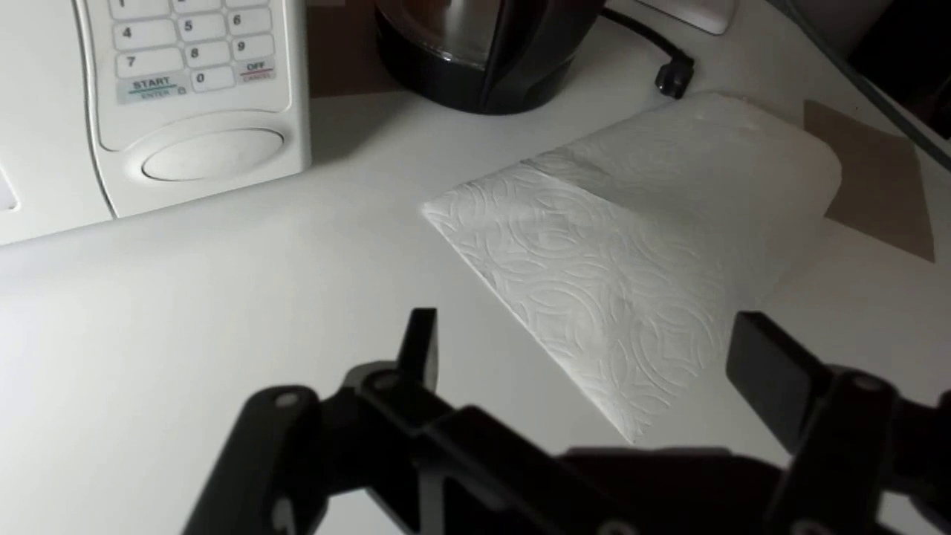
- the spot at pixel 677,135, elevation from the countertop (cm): 1.9
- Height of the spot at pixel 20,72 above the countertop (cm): 10.4
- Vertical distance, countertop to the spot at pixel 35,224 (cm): 2.8
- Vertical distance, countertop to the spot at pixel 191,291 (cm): 0.0
